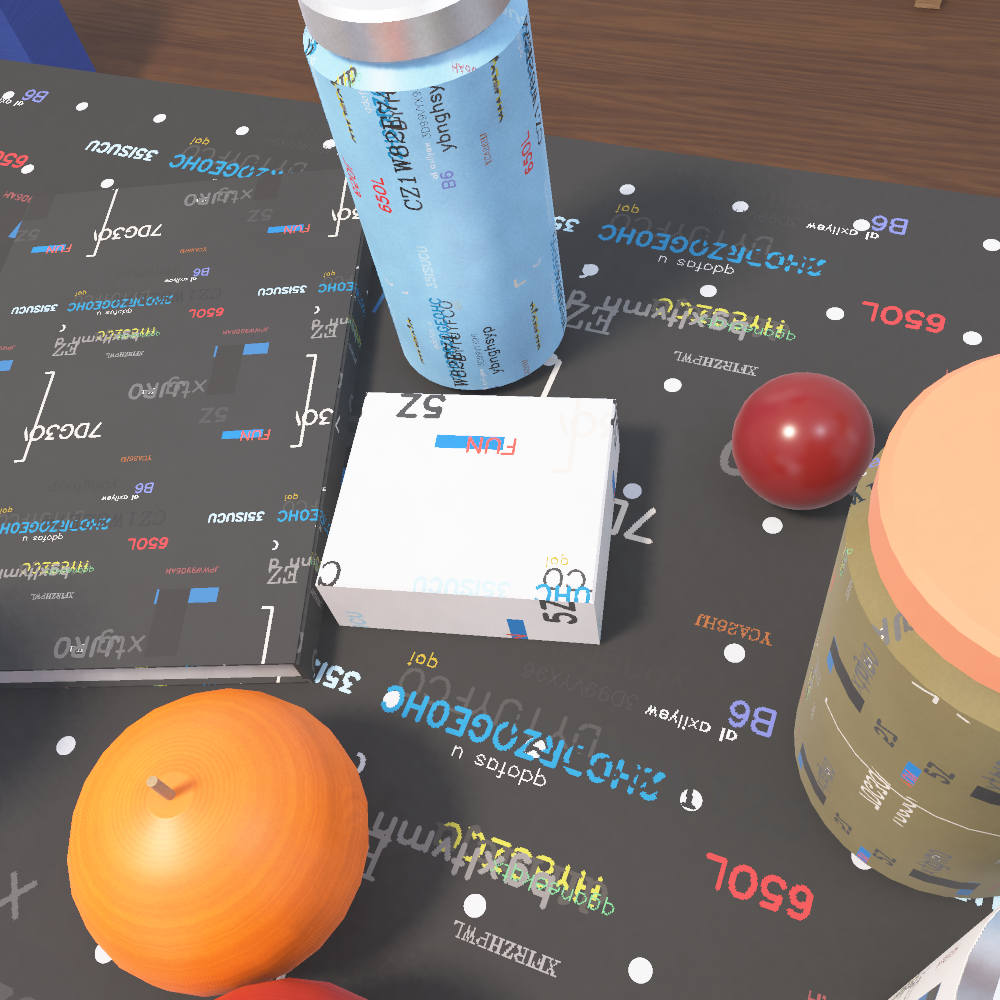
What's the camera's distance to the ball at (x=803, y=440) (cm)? I'd estimate 30.5 cm.
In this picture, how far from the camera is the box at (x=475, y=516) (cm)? Somewhere near 31.8 cm.
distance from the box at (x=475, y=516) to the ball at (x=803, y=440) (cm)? approx 10.0 cm
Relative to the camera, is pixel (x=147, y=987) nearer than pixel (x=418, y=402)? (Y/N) Y
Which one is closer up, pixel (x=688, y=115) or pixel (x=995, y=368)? Pretty sure it's pixel (x=995, y=368).
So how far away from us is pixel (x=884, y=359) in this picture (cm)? Looks like 36.5 cm.
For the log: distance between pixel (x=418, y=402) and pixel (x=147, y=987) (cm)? That's roughly 18.9 cm.
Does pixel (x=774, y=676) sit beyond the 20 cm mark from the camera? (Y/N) Y
